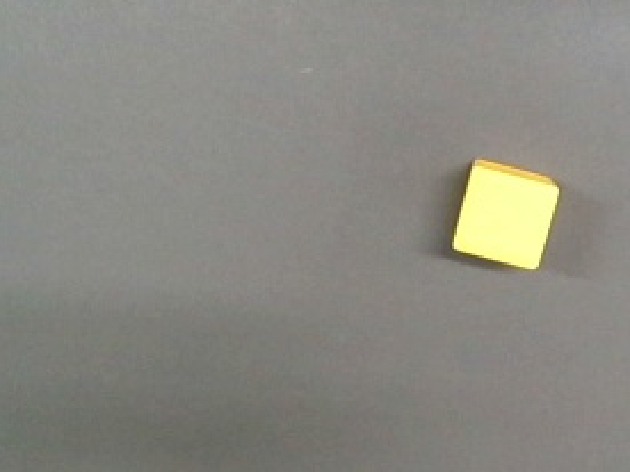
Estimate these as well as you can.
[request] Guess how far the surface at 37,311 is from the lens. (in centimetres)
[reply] 60.5 centimetres
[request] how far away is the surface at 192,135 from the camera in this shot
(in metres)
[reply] 0.568 metres
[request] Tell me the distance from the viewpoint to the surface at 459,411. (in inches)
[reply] 22.3 inches
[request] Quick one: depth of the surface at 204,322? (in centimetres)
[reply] 58.7 centimetres
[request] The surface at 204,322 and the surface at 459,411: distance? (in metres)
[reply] 0.176 metres
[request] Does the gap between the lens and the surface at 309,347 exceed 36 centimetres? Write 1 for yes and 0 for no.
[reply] 1
